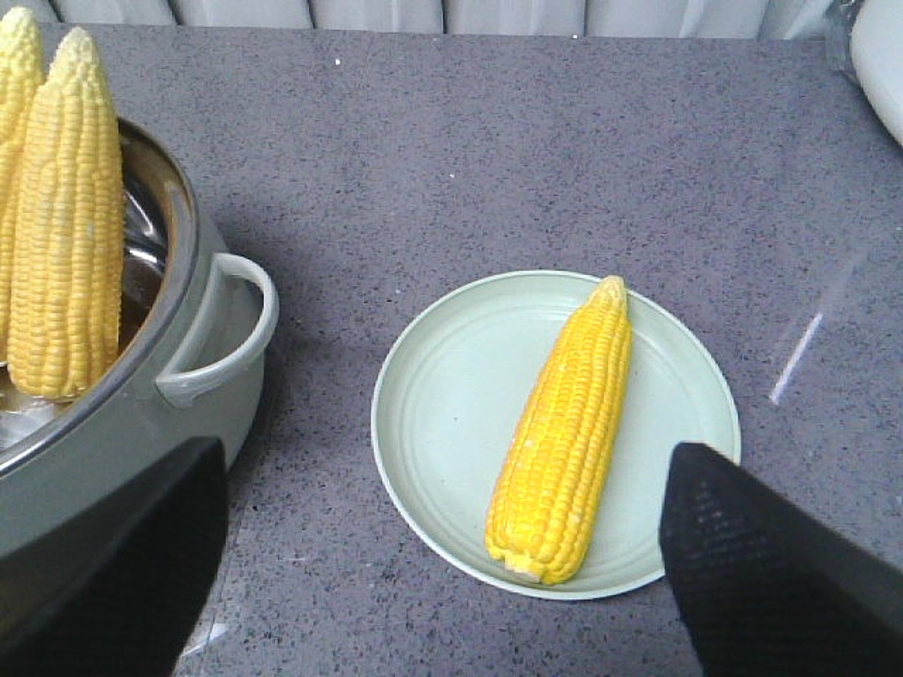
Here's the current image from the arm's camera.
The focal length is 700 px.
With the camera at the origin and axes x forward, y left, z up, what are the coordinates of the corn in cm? (32.4, -3.8, -9.4)
